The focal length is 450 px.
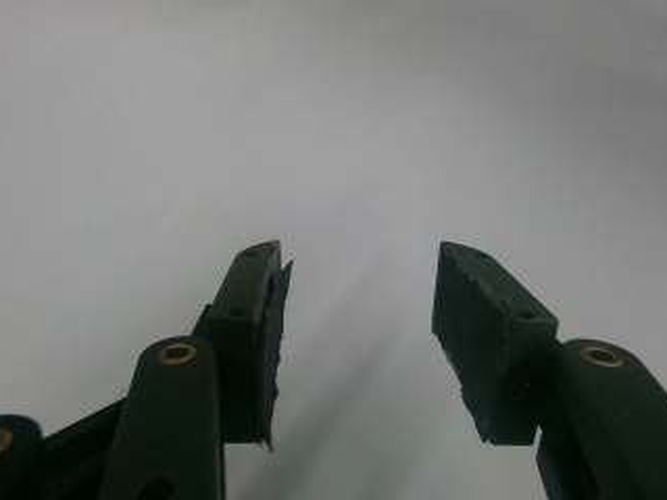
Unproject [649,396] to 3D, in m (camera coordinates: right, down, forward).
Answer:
(0.042, 0.020, 0.062)

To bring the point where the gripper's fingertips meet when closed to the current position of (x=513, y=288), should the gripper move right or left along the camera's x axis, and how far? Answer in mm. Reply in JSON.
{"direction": "right", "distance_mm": 26}

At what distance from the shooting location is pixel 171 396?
61mm

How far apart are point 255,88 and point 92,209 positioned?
4.01 inches

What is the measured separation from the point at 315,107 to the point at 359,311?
11.4 centimetres

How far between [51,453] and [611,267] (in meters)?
0.20

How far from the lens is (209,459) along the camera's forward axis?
5.2 centimetres

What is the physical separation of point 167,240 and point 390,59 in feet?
0.54

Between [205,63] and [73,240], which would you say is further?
[205,63]

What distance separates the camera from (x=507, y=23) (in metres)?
0.29

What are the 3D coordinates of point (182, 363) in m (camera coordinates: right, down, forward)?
(-0.023, 0.017, 0.068)

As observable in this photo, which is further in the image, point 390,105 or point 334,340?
point 390,105

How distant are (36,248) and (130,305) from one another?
46mm

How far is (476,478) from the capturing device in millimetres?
140

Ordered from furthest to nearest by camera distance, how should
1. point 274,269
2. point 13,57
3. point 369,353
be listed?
point 13,57 → point 369,353 → point 274,269

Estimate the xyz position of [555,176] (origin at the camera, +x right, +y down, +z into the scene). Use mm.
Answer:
(106, -35, 218)

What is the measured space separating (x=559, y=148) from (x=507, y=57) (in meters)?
0.08

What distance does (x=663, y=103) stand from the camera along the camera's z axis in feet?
0.85

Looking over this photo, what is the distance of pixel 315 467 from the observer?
13.7 cm

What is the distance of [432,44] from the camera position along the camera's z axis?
0.27 metres

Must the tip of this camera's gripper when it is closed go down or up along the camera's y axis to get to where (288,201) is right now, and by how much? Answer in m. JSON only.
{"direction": "up", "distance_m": 0.028}

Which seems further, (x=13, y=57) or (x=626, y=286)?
(x=13, y=57)

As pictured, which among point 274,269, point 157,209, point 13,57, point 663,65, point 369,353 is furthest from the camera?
point 663,65

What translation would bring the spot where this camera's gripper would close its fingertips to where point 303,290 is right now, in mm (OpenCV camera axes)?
(-18, 8, 56)

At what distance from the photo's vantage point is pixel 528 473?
142mm

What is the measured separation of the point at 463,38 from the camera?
27.7 cm

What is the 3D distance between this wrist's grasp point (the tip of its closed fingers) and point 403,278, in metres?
0.07
